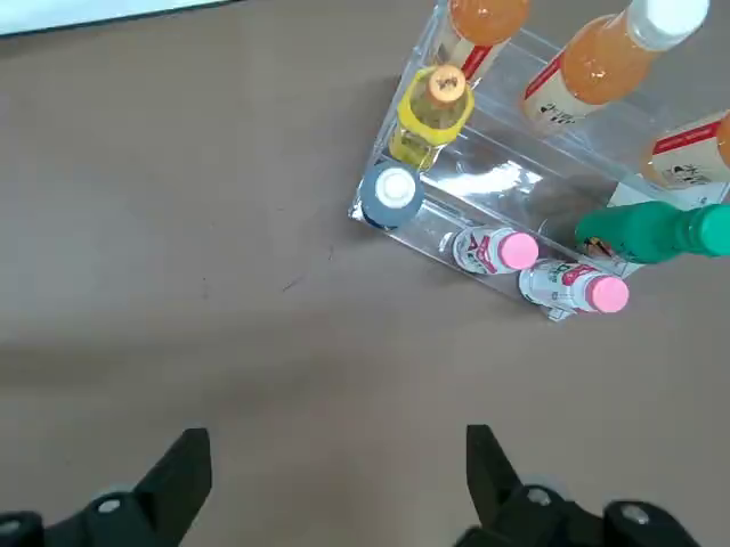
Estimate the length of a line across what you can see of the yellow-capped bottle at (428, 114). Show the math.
Physical size: about 5.8 cm
Edges: (401, 99), (459, 132)
Apparent size = sqrt((459 - 401)^2 + (132 - 99)^2) = 67 px
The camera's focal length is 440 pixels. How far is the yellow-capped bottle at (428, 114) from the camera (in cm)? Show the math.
Distance from the camera = focal length * physical size / apparent size = 440 * 5.8 / 67 = 38.1 cm
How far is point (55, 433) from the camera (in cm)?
67.3
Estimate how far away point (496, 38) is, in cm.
34.8
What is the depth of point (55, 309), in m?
0.66
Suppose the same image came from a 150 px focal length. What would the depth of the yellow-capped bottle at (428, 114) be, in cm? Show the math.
Distance from the camera = focal length * physical size / apparent size = 150 * 5.8 / 67 = 13.0 cm
